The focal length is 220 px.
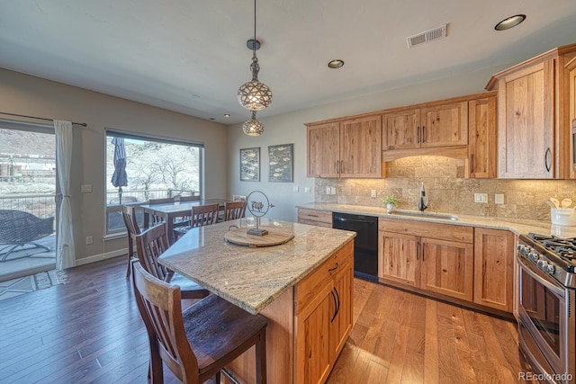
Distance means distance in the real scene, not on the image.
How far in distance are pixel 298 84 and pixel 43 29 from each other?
8.75 ft

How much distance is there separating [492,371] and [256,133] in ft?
8.94

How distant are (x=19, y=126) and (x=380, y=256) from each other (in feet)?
16.9

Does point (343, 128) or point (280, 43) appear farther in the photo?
point (343, 128)

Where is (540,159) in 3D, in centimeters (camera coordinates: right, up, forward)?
(228, 29, 202)

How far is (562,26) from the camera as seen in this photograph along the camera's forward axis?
1957 mm

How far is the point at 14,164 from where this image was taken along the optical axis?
3053 mm

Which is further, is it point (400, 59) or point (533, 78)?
point (400, 59)

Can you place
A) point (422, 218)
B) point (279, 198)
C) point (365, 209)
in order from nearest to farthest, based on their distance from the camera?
point (422, 218) → point (365, 209) → point (279, 198)

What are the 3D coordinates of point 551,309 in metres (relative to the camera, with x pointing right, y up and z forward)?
(1.67, -0.75, 1.42)

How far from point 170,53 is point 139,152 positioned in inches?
101

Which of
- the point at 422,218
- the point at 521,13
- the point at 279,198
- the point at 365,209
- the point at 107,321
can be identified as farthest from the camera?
the point at 279,198

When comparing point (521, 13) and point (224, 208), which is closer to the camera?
point (521, 13)

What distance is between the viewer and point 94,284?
288 centimetres

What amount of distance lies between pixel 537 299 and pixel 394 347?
1.07m

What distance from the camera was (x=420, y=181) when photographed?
3105 mm

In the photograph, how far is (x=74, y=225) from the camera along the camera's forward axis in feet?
11.3

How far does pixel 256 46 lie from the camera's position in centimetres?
221

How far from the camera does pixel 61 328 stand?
2053mm

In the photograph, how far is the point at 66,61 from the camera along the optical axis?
2.64m

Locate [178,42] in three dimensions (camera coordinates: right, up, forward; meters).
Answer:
(-1.09, 1.49, 2.23)

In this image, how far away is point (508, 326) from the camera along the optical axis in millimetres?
2109

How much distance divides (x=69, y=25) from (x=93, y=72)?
3.47ft
